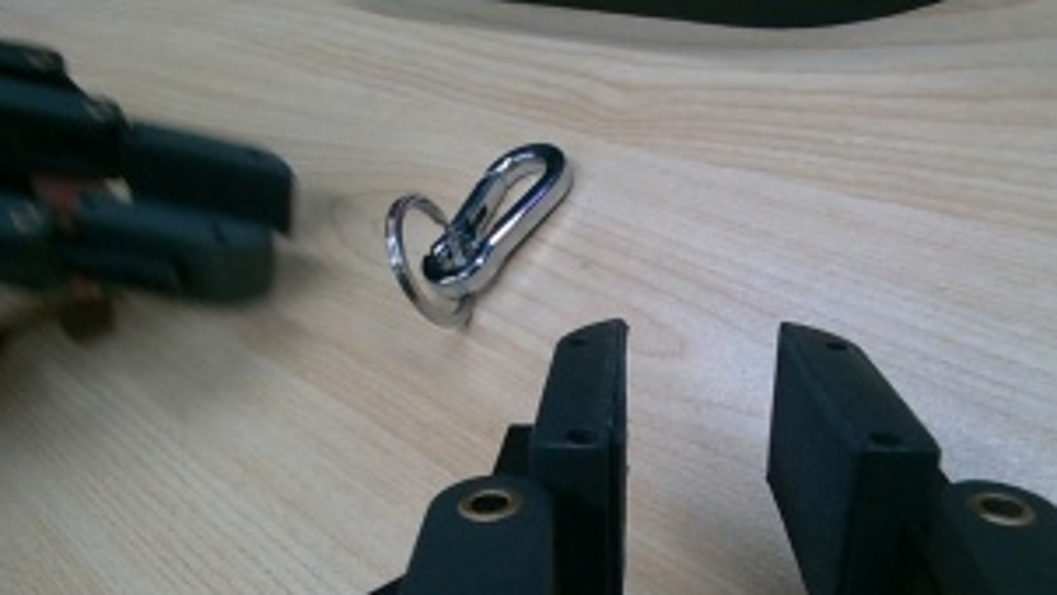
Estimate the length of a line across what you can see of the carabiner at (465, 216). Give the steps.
Real size ≈ 4.6 cm
Endpoints: (406, 292), (518, 149)
Size in pixels = √((518 - 406)² + (292 - 149)²) = 182 px
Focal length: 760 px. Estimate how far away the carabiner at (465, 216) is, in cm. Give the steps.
Depth = focal length · real size / size in pixels = 760 · 4.6 / 182 = 19.2 cm
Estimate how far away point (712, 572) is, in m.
0.126
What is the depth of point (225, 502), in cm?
16.8
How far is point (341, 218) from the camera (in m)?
0.213
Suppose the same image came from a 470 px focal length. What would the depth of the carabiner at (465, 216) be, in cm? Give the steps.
Depth = focal length · real size / size in pixels = 470 · 4.6 / 182 = 11.9 cm
